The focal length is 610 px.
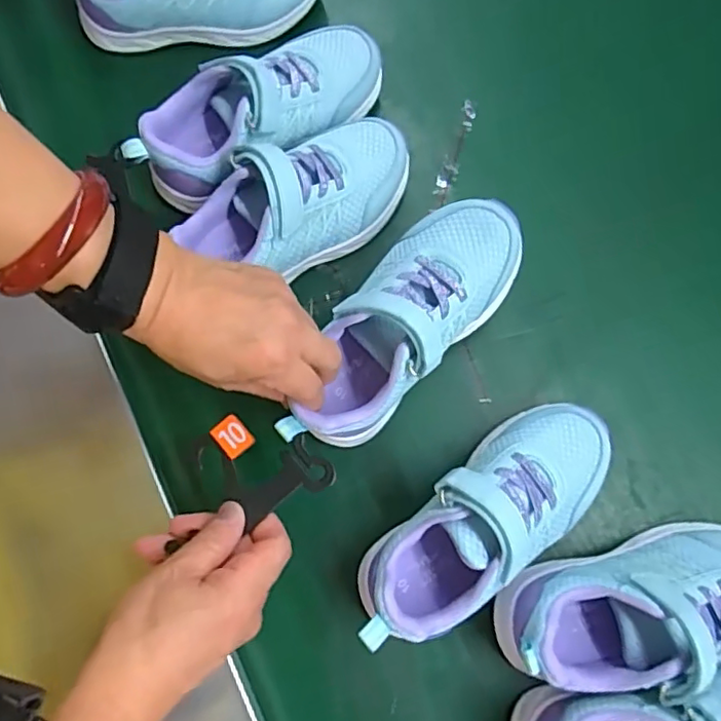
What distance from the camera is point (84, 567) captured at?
0.448m

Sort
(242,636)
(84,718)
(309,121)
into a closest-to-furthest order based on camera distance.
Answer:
(84,718) < (242,636) < (309,121)

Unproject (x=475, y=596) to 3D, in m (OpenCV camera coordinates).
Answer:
(0.065, 0.134, 0.348)

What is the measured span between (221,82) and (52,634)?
0.405 meters

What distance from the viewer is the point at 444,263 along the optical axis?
14.82 inches

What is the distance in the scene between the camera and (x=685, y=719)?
32.7 centimetres

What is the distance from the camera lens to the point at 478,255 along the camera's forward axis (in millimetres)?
382

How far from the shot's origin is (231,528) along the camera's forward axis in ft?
1.097

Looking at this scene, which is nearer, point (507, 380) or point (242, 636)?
point (242, 636)

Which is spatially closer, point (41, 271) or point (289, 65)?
point (41, 271)

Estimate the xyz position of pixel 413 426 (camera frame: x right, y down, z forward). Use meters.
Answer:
(0.037, 0.047, 0.431)

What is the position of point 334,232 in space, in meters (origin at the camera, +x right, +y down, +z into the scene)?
(-0.018, -0.088, 0.423)

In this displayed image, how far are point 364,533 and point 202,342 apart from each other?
18.1 cm

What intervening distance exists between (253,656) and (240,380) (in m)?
0.184

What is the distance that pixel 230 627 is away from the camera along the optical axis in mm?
301

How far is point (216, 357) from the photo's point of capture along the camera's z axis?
31.1 cm

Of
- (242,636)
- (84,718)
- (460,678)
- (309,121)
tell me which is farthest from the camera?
(309,121)

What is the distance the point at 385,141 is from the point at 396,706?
1.241ft

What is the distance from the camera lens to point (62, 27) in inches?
19.89

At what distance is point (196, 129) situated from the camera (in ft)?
1.495

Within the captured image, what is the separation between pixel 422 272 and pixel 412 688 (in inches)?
10.43

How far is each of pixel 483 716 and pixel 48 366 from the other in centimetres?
39.9

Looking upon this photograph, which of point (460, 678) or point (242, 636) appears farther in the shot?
point (460, 678)
